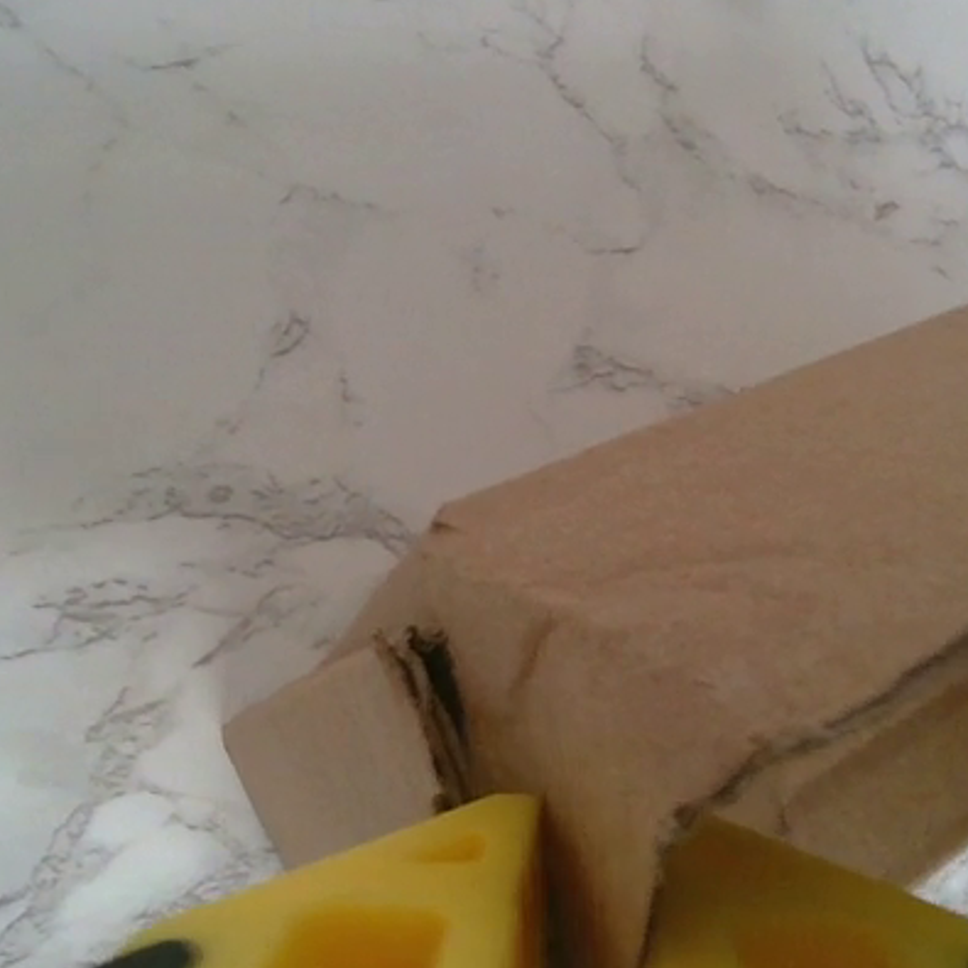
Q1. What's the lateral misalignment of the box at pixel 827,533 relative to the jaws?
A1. right: 0.020 m

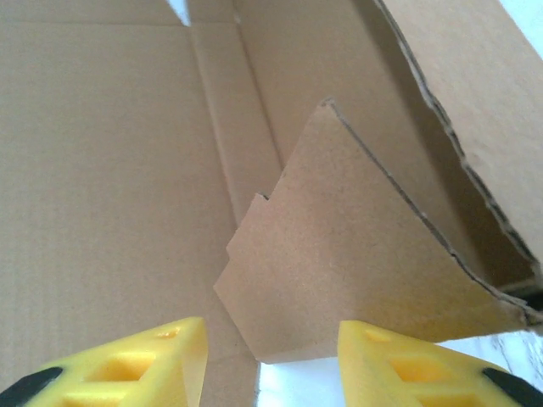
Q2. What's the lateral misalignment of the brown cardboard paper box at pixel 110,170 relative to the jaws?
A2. left: 0.108 m

